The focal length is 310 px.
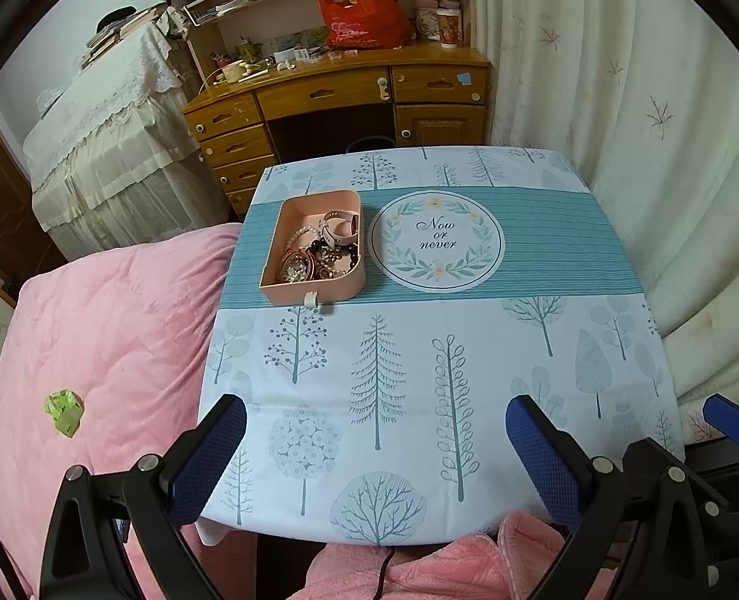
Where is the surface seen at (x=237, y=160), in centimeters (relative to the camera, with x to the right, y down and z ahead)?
(-56.7, -60.6, 115.4)

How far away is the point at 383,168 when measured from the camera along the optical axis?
55.0 cm

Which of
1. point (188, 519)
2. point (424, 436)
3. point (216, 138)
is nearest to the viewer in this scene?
point (188, 519)

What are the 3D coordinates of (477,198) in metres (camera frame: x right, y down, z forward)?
(0.181, -0.172, 0.478)

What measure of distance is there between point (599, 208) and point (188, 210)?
4.958 feet

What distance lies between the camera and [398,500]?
0.889 feet

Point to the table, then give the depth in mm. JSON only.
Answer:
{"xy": [474, 371], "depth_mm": 332}

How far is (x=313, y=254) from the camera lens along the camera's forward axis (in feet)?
1.352

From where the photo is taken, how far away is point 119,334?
0.593 metres

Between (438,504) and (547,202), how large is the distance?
49.3cm

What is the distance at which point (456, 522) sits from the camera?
248mm

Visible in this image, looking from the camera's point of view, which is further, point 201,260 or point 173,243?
point 173,243

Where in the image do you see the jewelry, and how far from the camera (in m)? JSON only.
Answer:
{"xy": [319, 250], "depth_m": 0.438}

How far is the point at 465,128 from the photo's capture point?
1.000 meters

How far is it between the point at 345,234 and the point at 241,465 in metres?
0.354

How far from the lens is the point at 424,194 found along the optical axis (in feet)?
1.627

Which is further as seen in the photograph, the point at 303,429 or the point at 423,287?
the point at 423,287

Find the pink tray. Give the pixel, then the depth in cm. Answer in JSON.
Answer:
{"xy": [279, 250], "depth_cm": 43.7}

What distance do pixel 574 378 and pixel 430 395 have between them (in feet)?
0.598

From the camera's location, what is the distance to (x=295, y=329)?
39.4 cm
